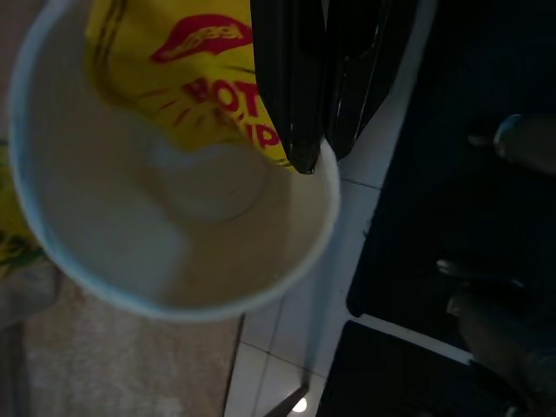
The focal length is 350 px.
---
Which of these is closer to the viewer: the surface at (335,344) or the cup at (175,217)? the cup at (175,217)
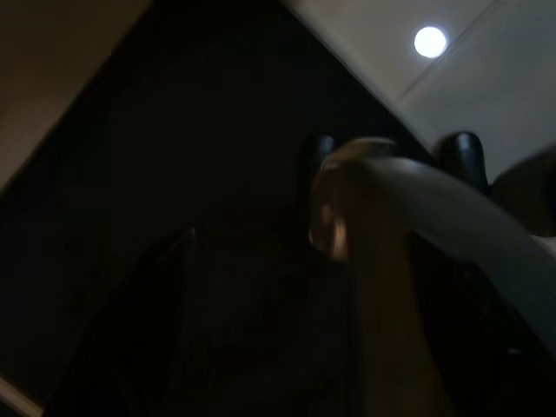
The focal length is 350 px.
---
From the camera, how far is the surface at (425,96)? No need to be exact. 22 inches
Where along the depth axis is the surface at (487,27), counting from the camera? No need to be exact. 21 inches
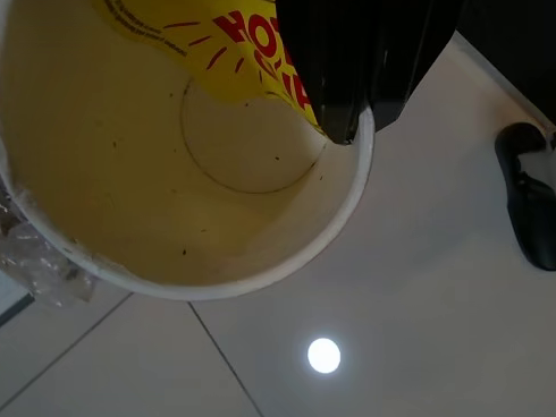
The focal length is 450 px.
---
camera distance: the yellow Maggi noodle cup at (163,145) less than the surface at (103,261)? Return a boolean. false
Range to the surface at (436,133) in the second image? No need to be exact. 22 inches
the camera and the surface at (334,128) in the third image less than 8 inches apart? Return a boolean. true
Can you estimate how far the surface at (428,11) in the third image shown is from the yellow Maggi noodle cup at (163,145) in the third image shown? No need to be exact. 5 inches
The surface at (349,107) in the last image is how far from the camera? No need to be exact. 3 inches
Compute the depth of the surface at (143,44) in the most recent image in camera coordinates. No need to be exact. 6 inches
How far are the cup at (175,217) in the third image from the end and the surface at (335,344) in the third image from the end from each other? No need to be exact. 35 inches
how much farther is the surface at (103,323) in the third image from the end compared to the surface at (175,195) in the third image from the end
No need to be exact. 5 inches
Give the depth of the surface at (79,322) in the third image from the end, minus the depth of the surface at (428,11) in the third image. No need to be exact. 9 inches
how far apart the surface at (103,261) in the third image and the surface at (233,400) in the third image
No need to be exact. 22 inches
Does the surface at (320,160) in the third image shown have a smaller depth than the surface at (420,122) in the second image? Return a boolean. true
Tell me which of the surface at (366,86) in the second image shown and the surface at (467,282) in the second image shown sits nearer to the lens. the surface at (467,282) in the second image shown
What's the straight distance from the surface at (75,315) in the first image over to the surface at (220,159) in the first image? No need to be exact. 9 inches
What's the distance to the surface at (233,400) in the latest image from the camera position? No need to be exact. 24 inches
